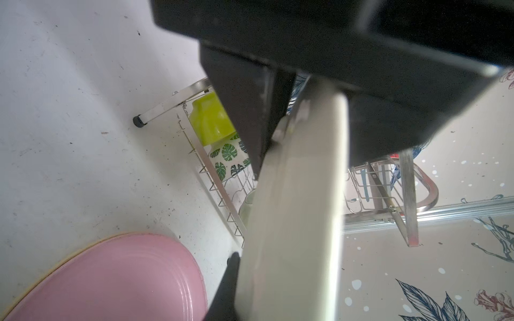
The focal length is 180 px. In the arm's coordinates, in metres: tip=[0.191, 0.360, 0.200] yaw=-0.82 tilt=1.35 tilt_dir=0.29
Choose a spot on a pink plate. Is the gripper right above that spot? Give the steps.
Pink plate: pixel (134, 278)
Going straight down, the gripper lands at: (65, 274)
Offset right in the picture ~ 0.065 m
Offset up in the picture ~ -0.001 m
Picture right, in the arm's axes = (cos(yaw), sin(yaw)) = (cos(-0.82), sin(-0.82)) = (0.682, -0.731)
Picture up, in the arm's axes = (-sin(yaw), cos(yaw)) = (0.731, 0.682)
Move = offset right * picture right + offset up * picture up = 0.065 * (0.682, -0.731) + (-0.001) * (0.731, 0.682) = (0.044, -0.048) m
Goal = tip + move = (0.191, 0.360) + (0.044, -0.048) = (0.235, 0.312) m
Distance to move = sqrt(0.044**2 + (-0.048)**2) = 0.065 m
Lined up (within 0.02 m)? 0.065 >= 0.02, so no
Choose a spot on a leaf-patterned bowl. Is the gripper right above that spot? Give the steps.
Leaf-patterned bowl: pixel (227, 155)
Going straight down, the gripper lands at: (65, 274)
Offset right in the picture ~ 0.086 m
Offset up in the picture ~ 0.144 m
Picture right, in the arm's axes = (cos(yaw), sin(yaw)) = (cos(-0.82), sin(-0.82)) = (0.682, -0.731)
Picture up, in the arm's axes = (-sin(yaw), cos(yaw)) = (0.731, 0.682)
Move = offset right * picture right + offset up * picture up = 0.086 * (0.682, -0.731) + 0.144 * (0.731, 0.682) = (0.164, 0.035) m
Goal = tip + move = (0.191, 0.360) + (0.164, 0.035) = (0.355, 0.395) m
Distance to move = sqrt(0.164**2 + 0.035**2) = 0.168 m
Lined up (within 0.02 m)? 0.168 >= 0.02, so no
